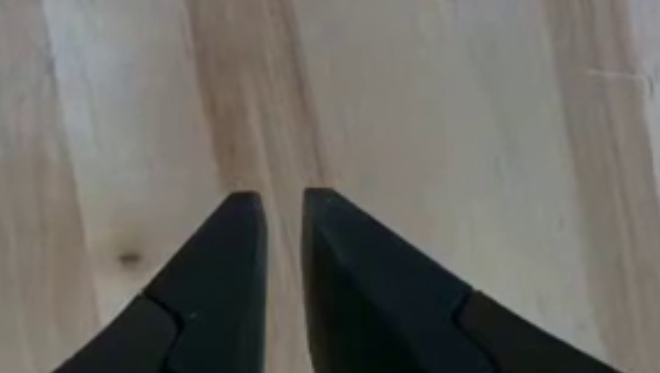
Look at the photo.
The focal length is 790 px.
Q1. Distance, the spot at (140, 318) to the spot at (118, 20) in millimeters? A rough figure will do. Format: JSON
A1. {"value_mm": 117}

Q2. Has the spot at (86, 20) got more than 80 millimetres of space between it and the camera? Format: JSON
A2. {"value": true}

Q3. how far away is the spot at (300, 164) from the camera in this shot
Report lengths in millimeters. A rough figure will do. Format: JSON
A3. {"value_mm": 182}

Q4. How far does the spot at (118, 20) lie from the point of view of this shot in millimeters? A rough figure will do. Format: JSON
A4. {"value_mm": 172}

